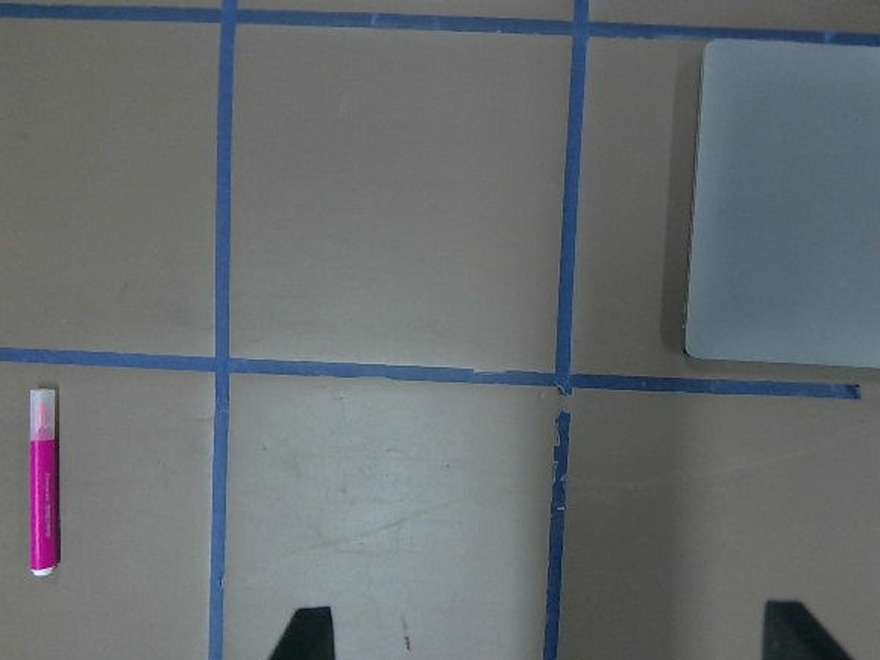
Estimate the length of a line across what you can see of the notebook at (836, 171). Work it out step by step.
Physical size ~ 21.0 cm
Endpoints: (827, 363), (842, 47)
Size in the image = sqrt((842 - 827)**2 + (363 - 47)**2) = 316 px
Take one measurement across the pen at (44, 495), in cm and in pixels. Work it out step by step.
Physical size ~ 13.2 cm
Endpoints: (44, 390), (44, 575)
Size in the image = 575 - 390 = 185 px
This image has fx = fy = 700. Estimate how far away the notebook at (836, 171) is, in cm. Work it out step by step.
Depth = focal length * physical size / size in the image = 700 * 21.0 / 316 = 46.5 cm
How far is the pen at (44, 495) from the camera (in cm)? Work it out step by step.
Depth = focal length * physical size / size in the image = 700 * 13.2 / 185 = 49.9 cm
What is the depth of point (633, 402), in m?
0.488
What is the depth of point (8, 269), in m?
0.489
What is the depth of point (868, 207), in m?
0.469
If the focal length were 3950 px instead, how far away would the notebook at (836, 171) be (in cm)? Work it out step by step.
Depth = focal length * physical size / size in the image = 3950 * 21.0 / 316 = 262.5 cm
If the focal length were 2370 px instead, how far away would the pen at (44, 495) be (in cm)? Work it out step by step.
Depth = focal length * physical size / size in the image = 2370 * 13.2 / 185 = 169.1 cm
